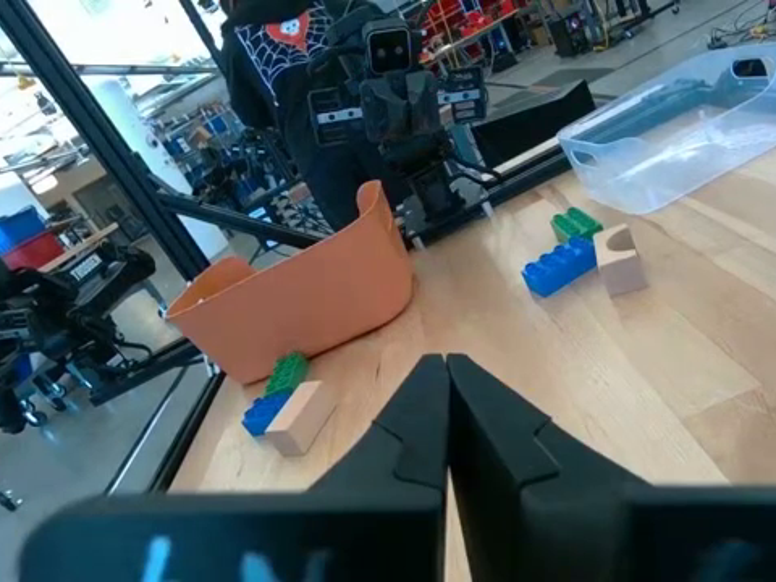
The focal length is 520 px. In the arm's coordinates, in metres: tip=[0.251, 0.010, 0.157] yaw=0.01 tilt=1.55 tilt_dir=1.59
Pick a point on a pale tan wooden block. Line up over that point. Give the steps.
Pale tan wooden block: at (296, 425)
Spot straight below the gripper: below the picture
Error right in the picture ≈ -0.182 m
Error up in the picture ≈ 0.263 m
Picture right, in the arm's axes = (cos(yaw), sin(yaw)) = (cos(0.01), sin(0.01)) = (1.000, 0.010)
Picture up, in the arm's axes = (-sin(yaw), cos(yaw)) = (-0.010, 1.000)
Move = error right × picture right + error up × picture up = -0.182 × (1.000, 0.010) + 0.263 × (-0.010, 1.000) = (-0.185, 0.261) m
Goal = tip + move = (0.251, 0.010) + (-0.185, 0.261) = (0.066, 0.271) m
Distance to move = √((-0.185)² + 0.261²) = 0.320 m
Lined up before the move (within 0.02 m)? 0.320 ≥ 0.02, so no
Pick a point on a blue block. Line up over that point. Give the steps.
Blue block: at (561, 265)
Spot straight below the gripper: below the picture
Error right in the picture ≈ 0.071 m
Error up in the picture ≈ 0.333 m
Picture right, in the arm's axes = (cos(yaw), sin(yaw)) = (cos(0.01), sin(0.01)) = (1.000, 0.010)
Picture up, in the arm's axes = (-sin(yaw), cos(yaw)) = (-0.010, 1.000)
Move = error right × picture right + error up × picture up = 0.071 × (1.000, 0.010) + 0.333 × (-0.010, 1.000) = (0.068, 0.334) m
Goal = tip + move = (0.251, 0.010) + (0.068, 0.334) = (0.319, 0.344) m
Distance to move = √(0.068² + 0.334²) = 0.341 m
Lined up before the move (within 0.02 m)? 0.341 ≥ 0.02, so no
